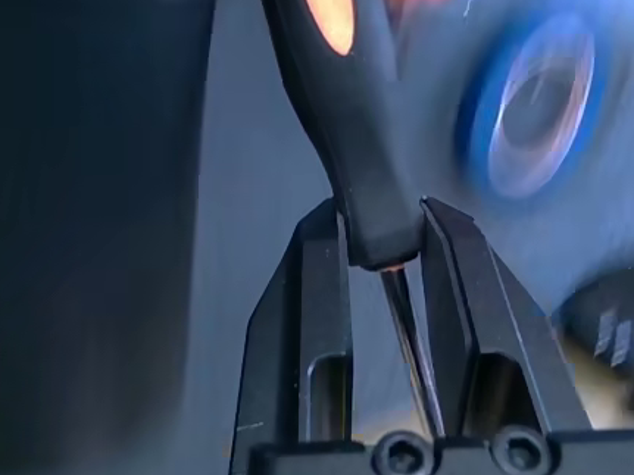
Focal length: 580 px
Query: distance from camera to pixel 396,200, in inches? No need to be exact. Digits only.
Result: 5
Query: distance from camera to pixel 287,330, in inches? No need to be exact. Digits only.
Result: 4
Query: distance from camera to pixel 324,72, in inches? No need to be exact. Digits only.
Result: 4
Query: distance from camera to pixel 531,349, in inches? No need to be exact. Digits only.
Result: 3
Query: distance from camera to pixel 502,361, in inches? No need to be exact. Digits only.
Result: 3
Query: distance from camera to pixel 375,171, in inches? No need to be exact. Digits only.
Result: 5
